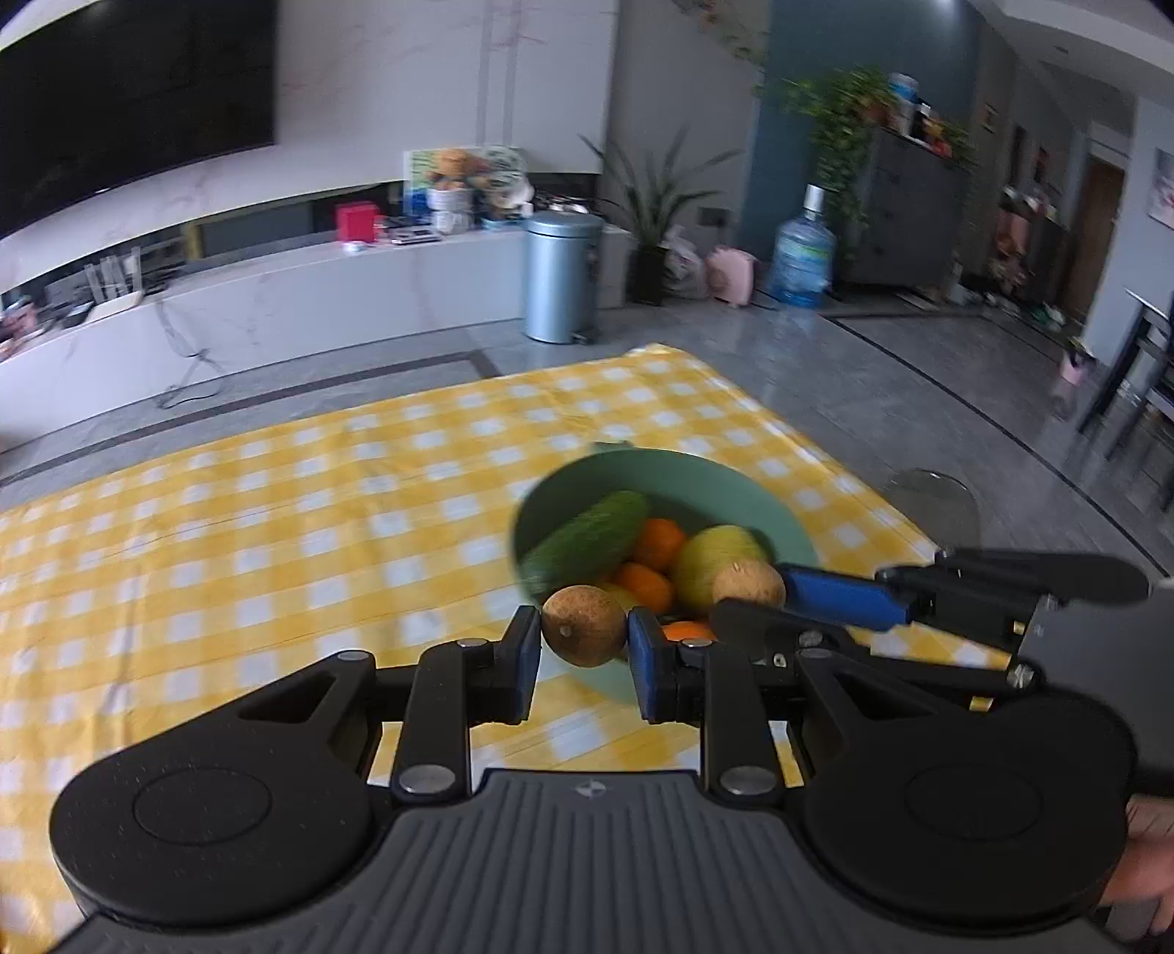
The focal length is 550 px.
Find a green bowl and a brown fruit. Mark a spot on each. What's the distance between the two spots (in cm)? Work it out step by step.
Green bowl: at (763, 505), depth ≈ 38.5 cm
Brown fruit: at (585, 624), depth ≈ 15.0 cm
Offset across the image ≈ 13.0 cm
Depth offset = 38.5 - 15.0 = 23.5 cm
Distance = √(offset across the image² + depth offset²) = √(13.0² + 23.5²) = 26.9 cm
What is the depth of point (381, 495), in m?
0.47
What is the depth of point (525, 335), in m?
1.77
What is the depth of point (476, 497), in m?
0.47
